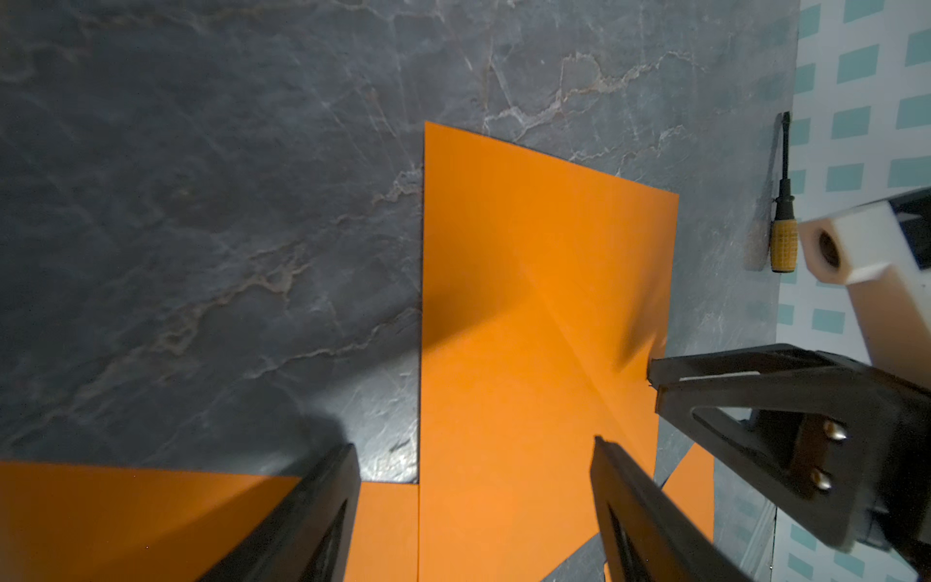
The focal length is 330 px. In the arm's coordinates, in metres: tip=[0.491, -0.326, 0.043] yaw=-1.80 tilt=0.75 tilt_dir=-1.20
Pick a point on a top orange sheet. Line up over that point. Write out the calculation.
Top orange sheet: at (548, 239)
Going straight down, the gripper lands at: (427, 431)
Gap right in the picture ≈ 0.060 m
Gap up in the picture ≈ 0.065 m
Picture right, in the arm's axes = (cos(yaw), sin(yaw)) = (cos(-1.80), sin(-1.80)) = (-0.227, -0.974)
Picture up, in the arm's axes = (-sin(yaw), cos(yaw)) = (0.974, -0.227)
Move = gap right × picture right + gap up × picture up = 0.060 × (-0.227, -0.974) + 0.065 × (0.974, -0.227) = (0.050, -0.073) m
Target = tip + move = (0.491, -0.326) + (0.050, -0.073) = (0.541, -0.399) m
Distance to move = √(0.050² + (-0.073)²) = 0.088 m
Lined up before the move (within 0.02 m)? 0.088 ≥ 0.02, so no
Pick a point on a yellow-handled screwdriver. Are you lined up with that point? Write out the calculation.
Yellow-handled screwdriver: at (783, 233)
Going straight down, the gripper lands at: (427, 431)
Gap right in the picture ≈ 0.437 m
Gap up in the picture ≈ 0.081 m
Picture right, in the arm's axes = (cos(yaw), sin(yaw)) = (cos(-1.80), sin(-1.80)) = (-0.227, -0.974)
Picture up, in the arm's axes = (-sin(yaw), cos(yaw)) = (0.974, -0.227)
Move = gap right × picture right + gap up × picture up = 0.437 × (-0.227, -0.974) + 0.081 × (0.974, -0.227) = (-0.020, -0.444) m
Target = tip + move = (0.491, -0.326) + (-0.020, -0.444) = (0.471, -0.770) m
Distance to move = √((-0.020)² + (-0.444)²) = 0.444 m
Lined up (within 0.02 m)? 0.444 ≥ 0.02, so no
